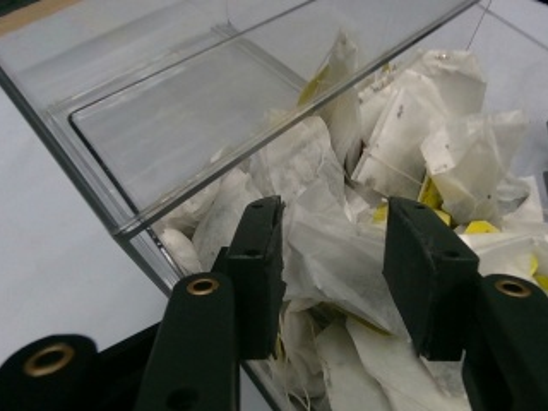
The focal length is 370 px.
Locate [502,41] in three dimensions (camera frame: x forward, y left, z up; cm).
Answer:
(13.5, -8.7, 6.2)

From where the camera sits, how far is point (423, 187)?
14.9 cm

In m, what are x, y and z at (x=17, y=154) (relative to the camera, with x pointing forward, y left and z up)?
(0.240, 0.158, 0.031)

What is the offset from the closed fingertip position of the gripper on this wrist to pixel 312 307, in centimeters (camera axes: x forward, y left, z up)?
(1.2, 0.4, -2.7)

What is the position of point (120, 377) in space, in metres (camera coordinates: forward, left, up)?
(0.064, 0.026, -0.029)

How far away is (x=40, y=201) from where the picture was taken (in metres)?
0.222

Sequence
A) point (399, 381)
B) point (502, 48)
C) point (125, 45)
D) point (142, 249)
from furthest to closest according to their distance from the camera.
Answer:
point (125, 45) → point (502, 48) → point (399, 381) → point (142, 249)

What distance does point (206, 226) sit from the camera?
152mm

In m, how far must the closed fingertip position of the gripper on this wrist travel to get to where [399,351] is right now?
0.046

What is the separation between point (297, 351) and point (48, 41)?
303mm

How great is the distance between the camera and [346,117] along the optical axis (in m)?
0.146

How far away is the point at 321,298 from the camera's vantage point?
4.38 inches

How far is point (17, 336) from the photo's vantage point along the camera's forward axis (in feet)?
0.606

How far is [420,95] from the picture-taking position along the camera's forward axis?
5.81 inches

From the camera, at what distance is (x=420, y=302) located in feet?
0.242

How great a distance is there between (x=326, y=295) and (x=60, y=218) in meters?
0.174

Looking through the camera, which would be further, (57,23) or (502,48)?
(57,23)

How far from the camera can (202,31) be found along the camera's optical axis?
295mm

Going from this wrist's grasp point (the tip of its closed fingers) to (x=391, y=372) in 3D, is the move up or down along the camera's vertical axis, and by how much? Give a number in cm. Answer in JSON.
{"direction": "down", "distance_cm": 4.5}

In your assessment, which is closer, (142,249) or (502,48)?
(142,249)

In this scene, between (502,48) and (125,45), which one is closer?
(502,48)

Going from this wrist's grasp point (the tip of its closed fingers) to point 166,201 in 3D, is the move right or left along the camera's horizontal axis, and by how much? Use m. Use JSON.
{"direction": "left", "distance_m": 0.042}

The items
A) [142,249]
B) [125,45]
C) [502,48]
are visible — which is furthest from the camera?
[125,45]

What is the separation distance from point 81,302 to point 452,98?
20.0 cm

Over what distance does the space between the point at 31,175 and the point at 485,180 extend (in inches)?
9.60

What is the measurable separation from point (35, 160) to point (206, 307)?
22.5 cm
